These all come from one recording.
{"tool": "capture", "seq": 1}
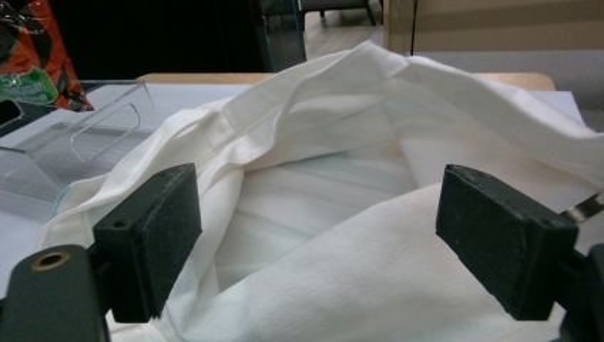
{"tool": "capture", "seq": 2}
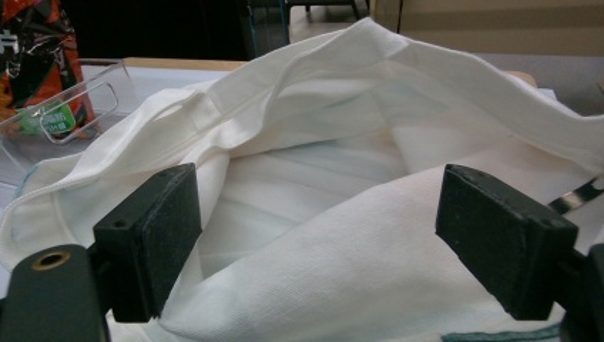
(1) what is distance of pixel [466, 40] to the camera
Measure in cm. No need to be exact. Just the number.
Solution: 136
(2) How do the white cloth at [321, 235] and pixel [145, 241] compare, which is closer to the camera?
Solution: pixel [145, 241]
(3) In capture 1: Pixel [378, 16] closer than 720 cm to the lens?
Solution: Yes.
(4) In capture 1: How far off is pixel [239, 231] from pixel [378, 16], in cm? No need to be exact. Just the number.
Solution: 344
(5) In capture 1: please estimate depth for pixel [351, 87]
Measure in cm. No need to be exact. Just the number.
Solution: 19
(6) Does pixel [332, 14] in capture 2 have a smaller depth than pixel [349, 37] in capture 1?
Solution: No.
